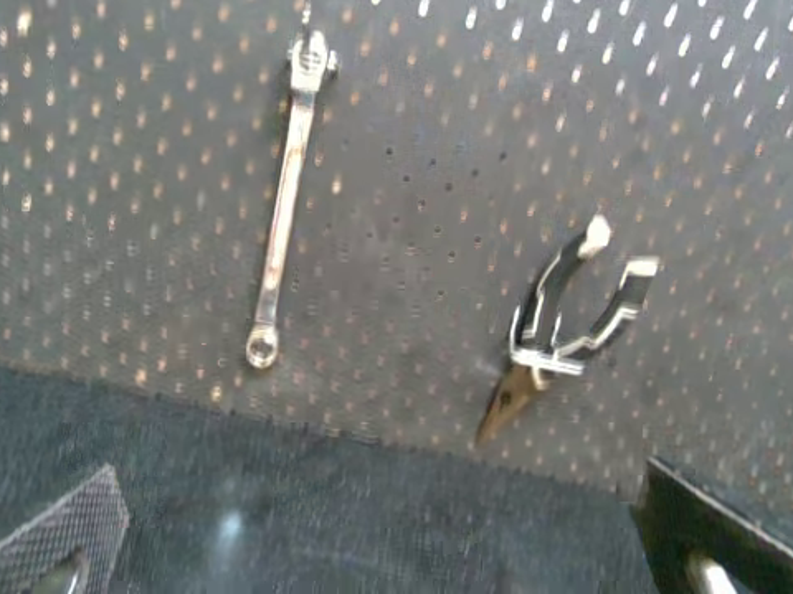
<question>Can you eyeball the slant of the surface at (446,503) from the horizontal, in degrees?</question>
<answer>0</answer>
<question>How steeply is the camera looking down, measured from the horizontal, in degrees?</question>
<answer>24</answer>
